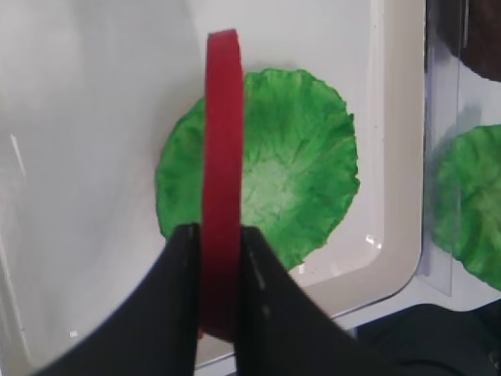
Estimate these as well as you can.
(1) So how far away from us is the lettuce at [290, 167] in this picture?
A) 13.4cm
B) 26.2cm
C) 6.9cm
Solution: B
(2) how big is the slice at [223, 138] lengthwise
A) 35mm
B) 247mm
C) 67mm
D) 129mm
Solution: C
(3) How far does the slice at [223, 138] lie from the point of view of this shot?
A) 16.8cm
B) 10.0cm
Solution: B
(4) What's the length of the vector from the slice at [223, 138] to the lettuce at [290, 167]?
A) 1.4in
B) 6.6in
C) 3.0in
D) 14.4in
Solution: B
